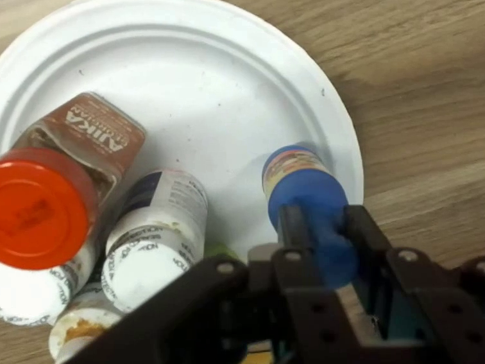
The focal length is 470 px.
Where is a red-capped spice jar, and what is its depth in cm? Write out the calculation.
Location: (35, 197)
Edge pixels: (8, 151), (99, 213)
Span in the image = sqrt((99 - 8)^2 + (213 - 151)^2) = 110 px
Actual span: about 3.8 cm
Depth = focal length * actual span / span in the image = 470 * 3.8 / 110 = 16.2 cm
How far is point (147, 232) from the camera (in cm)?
20.3
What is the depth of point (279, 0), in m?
0.245
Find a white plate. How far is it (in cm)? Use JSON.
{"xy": [201, 70], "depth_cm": 25.3}
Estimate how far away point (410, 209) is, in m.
0.289
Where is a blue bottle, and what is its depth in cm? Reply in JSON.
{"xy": [301, 184], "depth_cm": 18.4}
